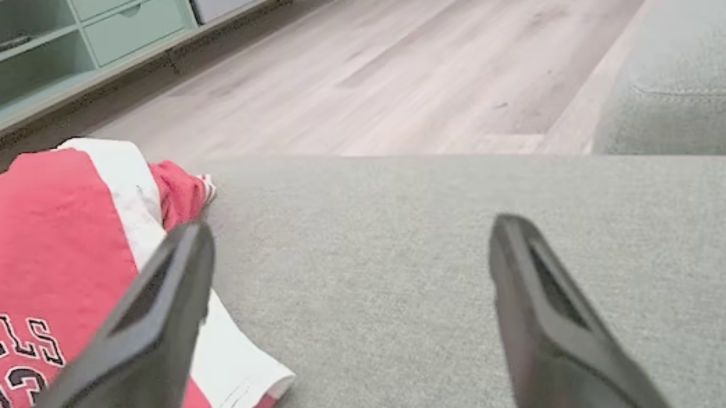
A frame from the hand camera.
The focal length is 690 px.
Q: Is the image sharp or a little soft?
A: A little soft
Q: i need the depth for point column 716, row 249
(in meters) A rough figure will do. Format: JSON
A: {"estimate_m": 0.29}
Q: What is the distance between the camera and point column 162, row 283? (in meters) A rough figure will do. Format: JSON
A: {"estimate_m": 0.09}
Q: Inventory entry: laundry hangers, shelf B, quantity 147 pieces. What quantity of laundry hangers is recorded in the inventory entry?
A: 147 pieces
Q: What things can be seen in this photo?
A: Jersey, gripper fingers, grey upholstery, shelving unit, wood-look floor
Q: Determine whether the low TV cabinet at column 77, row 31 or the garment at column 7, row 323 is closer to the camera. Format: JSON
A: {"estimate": "garment"}
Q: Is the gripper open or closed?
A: The gripper is open.
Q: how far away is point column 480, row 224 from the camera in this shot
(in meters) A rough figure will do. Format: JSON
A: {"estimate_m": 0.36}
